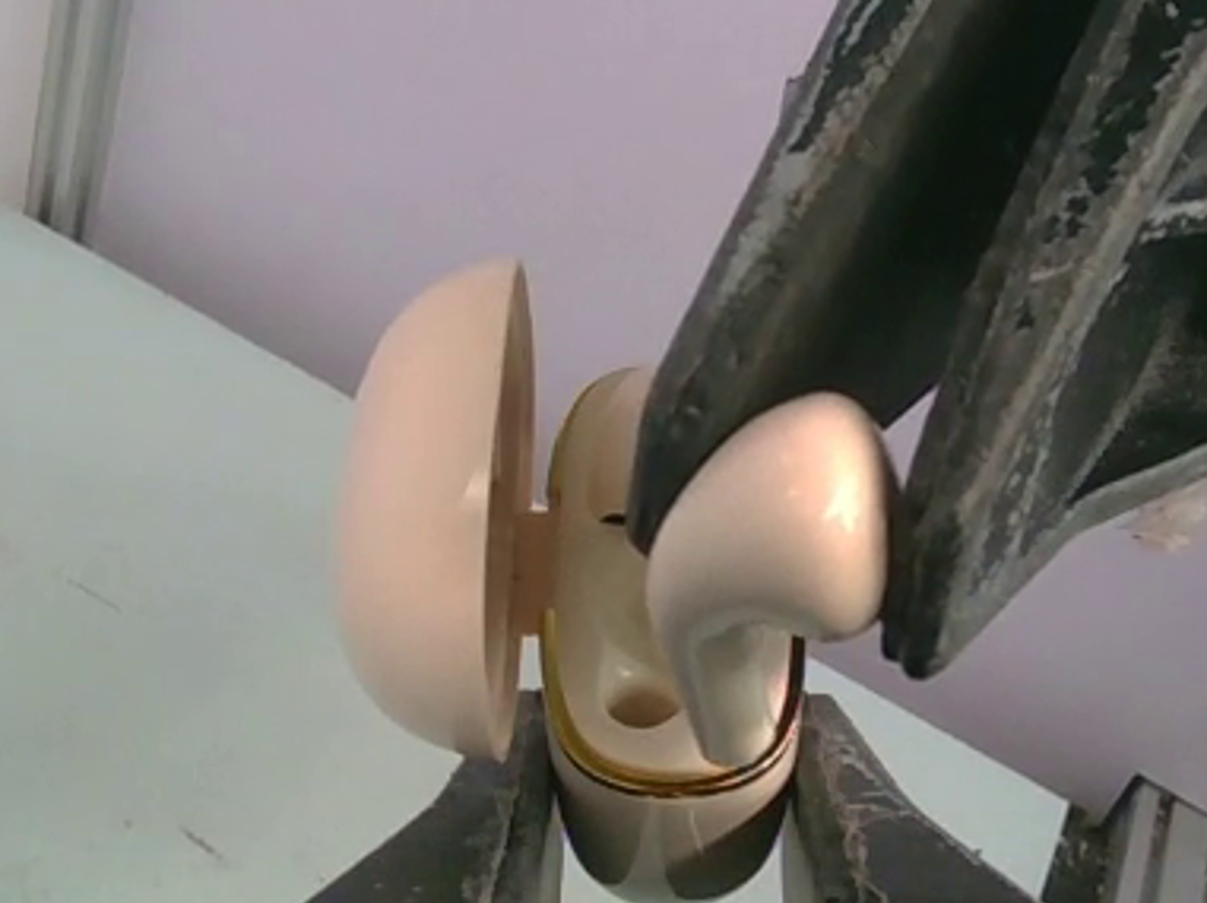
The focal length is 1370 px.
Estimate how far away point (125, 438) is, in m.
0.647
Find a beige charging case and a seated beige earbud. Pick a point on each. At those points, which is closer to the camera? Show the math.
Beige charging case: pixel (470, 571), depth ≈ 10.3 cm
Seated beige earbud: pixel (771, 543), depth ≈ 8.2 cm
Depths: 8.2 < 10.3
Answer: seated beige earbud
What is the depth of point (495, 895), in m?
0.092
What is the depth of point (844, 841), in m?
0.102
